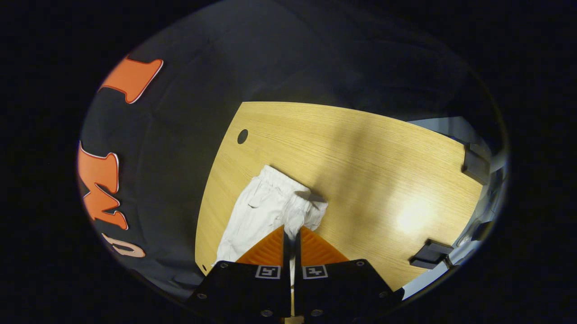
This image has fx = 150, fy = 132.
<question>Of point 346,199 and point 252,96, which is a longer way from the camera? Tell me briefly.</question>
<answer>That would be point 252,96.</answer>
<question>Out of point 212,140 and point 302,270, which is closer in? Tell me briefly.</question>
<answer>Point 302,270 is closer.</answer>
<question>Distance between point 370,139 and point 346,199 please
Tell me briefly.</question>
<answer>Around 120 mm, point to point.</answer>
<question>i need the depth for point 273,177
Tell me briefly.</question>
<answer>It's roughly 295 mm from the lens.</answer>
<question>Which one is more in the foreground, point 370,139 or point 331,80? Tell me briefly.</question>
<answer>It's point 370,139.</answer>
